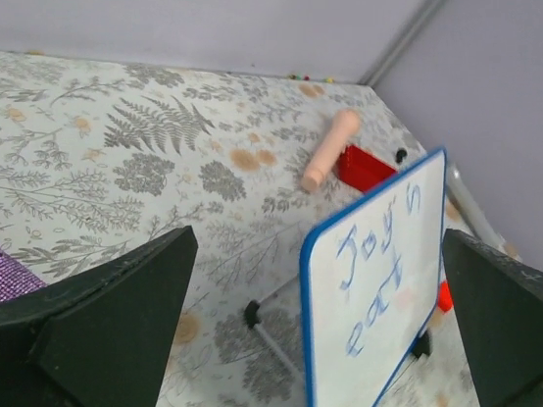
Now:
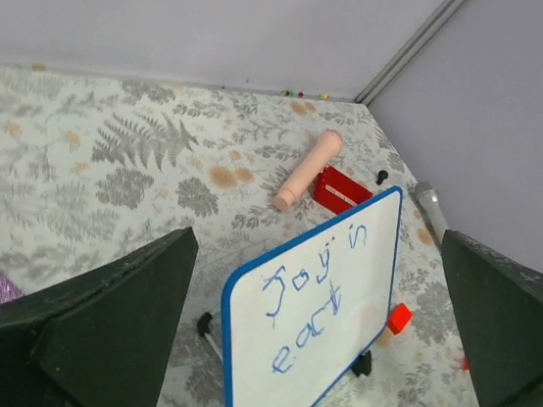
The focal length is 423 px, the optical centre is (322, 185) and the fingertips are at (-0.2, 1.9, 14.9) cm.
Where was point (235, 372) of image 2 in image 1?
[317, 352]
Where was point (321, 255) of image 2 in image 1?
[386, 217]
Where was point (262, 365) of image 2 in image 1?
[339, 344]
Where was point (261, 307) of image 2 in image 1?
[337, 276]
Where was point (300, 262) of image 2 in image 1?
[368, 224]
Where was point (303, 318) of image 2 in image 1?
[372, 291]
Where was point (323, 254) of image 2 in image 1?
[387, 216]
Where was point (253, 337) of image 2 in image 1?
[330, 312]
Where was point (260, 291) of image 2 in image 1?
[335, 257]
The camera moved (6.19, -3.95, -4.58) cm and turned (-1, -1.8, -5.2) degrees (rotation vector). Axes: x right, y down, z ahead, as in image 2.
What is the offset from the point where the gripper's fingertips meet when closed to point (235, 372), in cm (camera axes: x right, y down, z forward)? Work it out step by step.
Same point in image 1: (317, 352)
Lens distortion: small
Without the rotation = (317, 352) rotated by (1, 1.8, 5.2) degrees = (316, 343)
Shift in x = 316 − 235 = 81 px
Pixels from centre = 316 − 322 = -6 px
Depth = (focal length × move right − pixels from centre × move ahead) ÷ shift = (423 × 6.19 − (-6) × (-4.58)) ÷ 81 = (2618.37 − 27.48) ÷ 81 = 2590.89 ÷ 81 = 32.0 cm
Right of the camera = (x − centre x) × depth ÷ focal length = (235 − 322) × 32.0 ÷ 423 = -6.6 cm
Down from the camera = (y − centre y) × depth ÷ focal length = (372 − 185) × 32.0 ÷ 423 = 14.1 cm
From the fingertips = (right, down, depth) − fingertips = (-6.6, 14.1, 32.0) − (-0.2, 1.9, 14.9) = (-6.4, 12.2, 17.1) cm
Between the fingers? no
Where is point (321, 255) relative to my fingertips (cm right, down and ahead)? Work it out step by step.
Same point in image 1: (386, 217)
Lens distortion: small
Without the rotation = (386, 217) rotated by (1, 1.8, 5.2) degrees = (397, 216)
Shift in x = 397 − 321 = 76 px
Pixels from centre = 397 − 322 = 75 px
Depth = (focal length × move right − pixels from centre × move ahead) ÷ shift = (423 × 6.19 − 75 × (-4.58)) ÷ 76 = (2618.37 − (-343.5)) ÷ 76 = 2961.87 ÷ 76 = 39.0 cm
Right of the camera = (x − centre x) × depth ÷ focal length = (321 − 322) × 39.0 ÷ 423 = -0.1 cm
Down from the camera = (y − centre y) × depth ÷ focal length = (255 − 185) × 39.0 ÷ 423 = 6.5 cm
From the fingertips = (right, down, depth) − fingertips = (-0.1, 6.5, 39.0) − (-0.2, 1.9, 14.9) = (0.1, 4.6, 24.1) cm
Between the fingers? no
